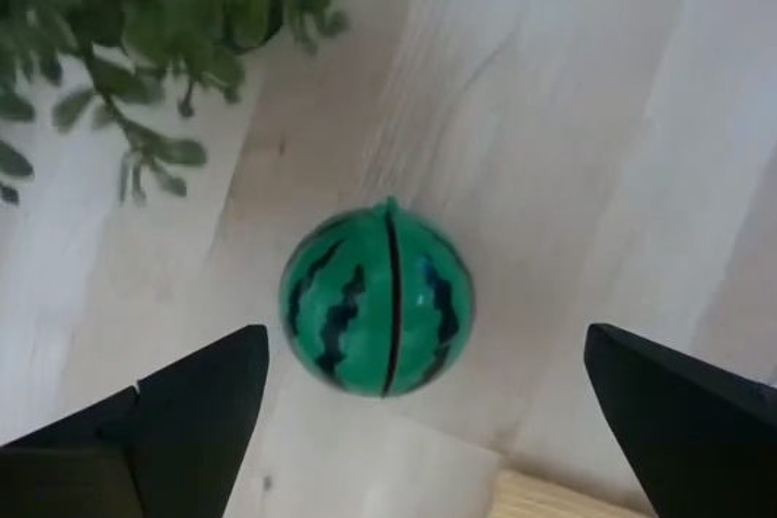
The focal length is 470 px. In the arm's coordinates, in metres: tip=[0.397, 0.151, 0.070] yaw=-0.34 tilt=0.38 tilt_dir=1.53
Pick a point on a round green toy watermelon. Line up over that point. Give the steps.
Round green toy watermelon: pixel (376, 283)
Going straight down, the gripper lands at: (434, 336)
Gap right in the picture ≈ -0.016 m
Gap up in the picture ≈ 0.015 m
Picture right, in the arm's axes = (cos(yaw), sin(yaw)) = (cos(-0.34), sin(-0.34)) = (0.943, -0.333)
Picture up, in the arm's axes = (-sin(yaw), cos(yaw)) = (0.333, 0.943)
Move = gap right × picture right + gap up × picture up = -0.016 × (0.943, -0.333) + 0.015 × (0.333, 0.943) = (-0.010, 0.019) m
New position = tip + move = (0.397, 0.151) + (-0.010, 0.019) = (0.387, 0.170) m
Length of the move = √((-0.010)² + 0.019²) = 0.021 m
Lined up to begin with (within 0.02 m)? 0.021 ≥ 0.02, so no
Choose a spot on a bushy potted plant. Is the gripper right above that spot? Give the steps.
Bushy potted plant: pixel (188, 50)
Going straight down, the gripper lands at: (434, 336)
Gap right in the picture ≈ -0.042 m
Gap up in the picture ≈ 0.057 m
Picture right, in the arm's axes = (cos(yaw), sin(yaw)) = (cos(-0.34), sin(-0.34)) = (0.943, -0.333)
Picture up, in the arm's axes = (-sin(yaw), cos(yaw)) = (0.333, 0.943)
Move = gap right × picture right + gap up × picture up = -0.042 × (0.943, -0.333) + 0.057 × (0.333, 0.943) = (-0.021, 0.068) m
New position = tip + move = (0.397, 0.151) + (-0.021, 0.068) = (0.376, 0.219) m
Length of the move = √((-0.021)² + 0.068²) = 0.071 m
Lined up (within 0.02 m)? 0.071 ≥ 0.02, so no
